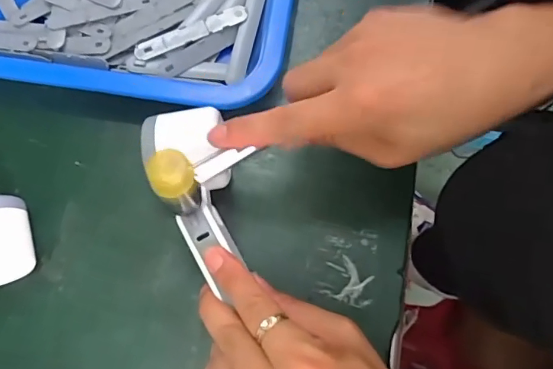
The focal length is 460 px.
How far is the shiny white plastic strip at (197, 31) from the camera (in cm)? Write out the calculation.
Endpoints: (134, 56), (246, 11)
Physical size ≈ 9.8 cm
Size in pixels = √((246 − 134)² + (56 − 11)²) = 121 px
Distance = focal length × physical size / size in pixels = 460 × 9.8 / 121 = 37.3 cm
